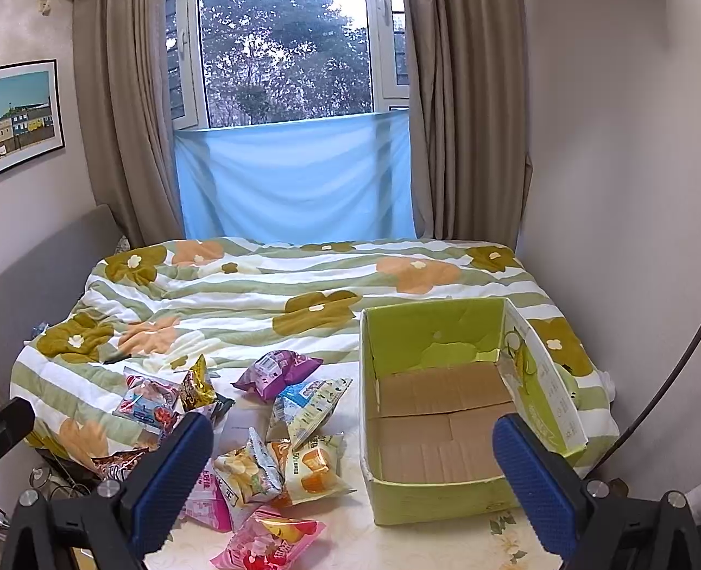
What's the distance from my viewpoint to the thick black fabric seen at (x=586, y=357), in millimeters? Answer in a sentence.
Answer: I can't find the thick black fabric in this picture.
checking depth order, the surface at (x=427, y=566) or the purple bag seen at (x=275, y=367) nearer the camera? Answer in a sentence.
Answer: Of the surface at (x=427, y=566) and the purple bag seen at (x=275, y=367), nearest the camera position is the surface at (x=427, y=566).
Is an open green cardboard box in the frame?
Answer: Yes.
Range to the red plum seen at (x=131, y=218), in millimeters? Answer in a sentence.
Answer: I can't answer that: there isn't a red plum in the photo.
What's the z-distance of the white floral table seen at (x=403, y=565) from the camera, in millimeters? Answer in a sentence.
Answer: The camera is separated from the white floral table seen at (x=403, y=565) by 285 mm.
